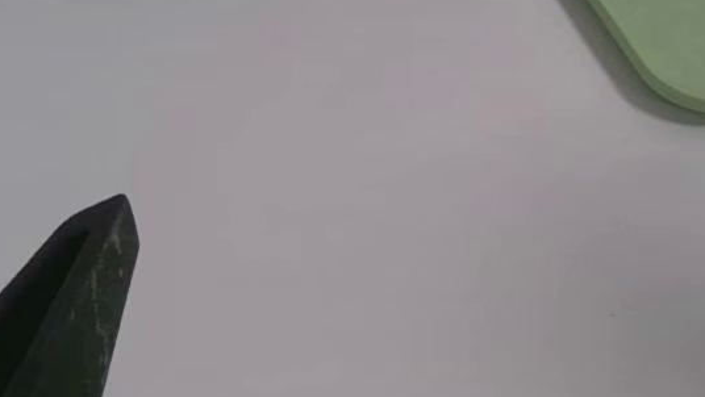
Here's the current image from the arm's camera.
Let me know whether the bare white table at (333, 297) is farther from the camera than 730 millimetres. True or false? -> False.
Which object, the spot at (597, 166) or the spot at (9, 88), has more distance to the camera? -> The spot at (9, 88), by depth.
Check: the spot at (482, 67) nearer than 200 millimetres to camera? True or false? -> False.
What is the depth value of the spot at (462, 330)? -> The spot at (462, 330) sits about 296 millimetres away.
which is nearer, the spot at (63, 180) or the spot at (57, 16) -> It's the spot at (63, 180).
The spot at (421, 21) — depth? -> Depth: 382 millimetres.
how far is it the spot at (482, 67) to the bare white table at (333, 297) -> 123 millimetres or so.
